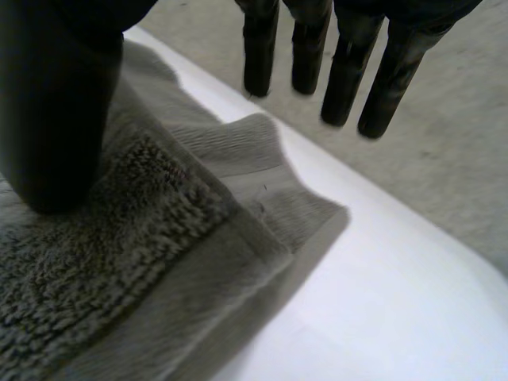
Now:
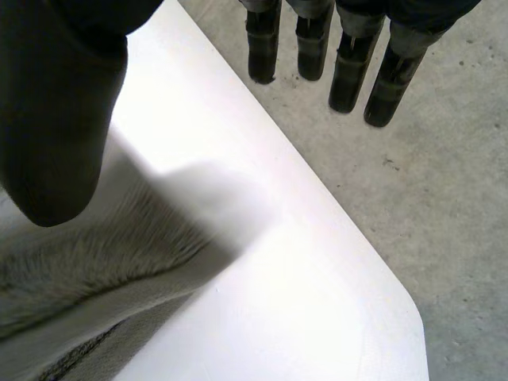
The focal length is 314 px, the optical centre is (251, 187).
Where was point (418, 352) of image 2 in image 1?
out of view
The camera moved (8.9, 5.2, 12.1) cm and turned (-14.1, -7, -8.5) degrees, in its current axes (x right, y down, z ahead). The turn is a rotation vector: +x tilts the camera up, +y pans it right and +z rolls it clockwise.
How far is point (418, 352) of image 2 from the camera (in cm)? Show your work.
Same point in image 1: out of view, so can't triangulate
Depth by eye ~ 41.6 cm
